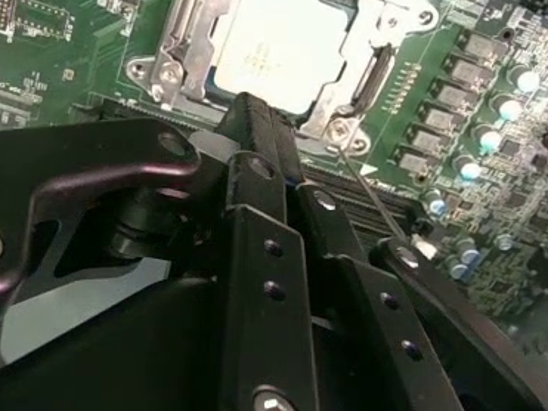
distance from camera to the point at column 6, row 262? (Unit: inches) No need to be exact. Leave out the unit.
3
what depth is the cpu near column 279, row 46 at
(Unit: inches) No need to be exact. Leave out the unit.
8
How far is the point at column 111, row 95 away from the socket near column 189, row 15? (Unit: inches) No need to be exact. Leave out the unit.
2
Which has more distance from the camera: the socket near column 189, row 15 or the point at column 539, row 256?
point at column 539, row 256
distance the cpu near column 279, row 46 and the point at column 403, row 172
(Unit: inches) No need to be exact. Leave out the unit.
3
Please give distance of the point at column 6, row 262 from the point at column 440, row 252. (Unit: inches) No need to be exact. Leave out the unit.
9
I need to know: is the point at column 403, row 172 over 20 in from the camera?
No.
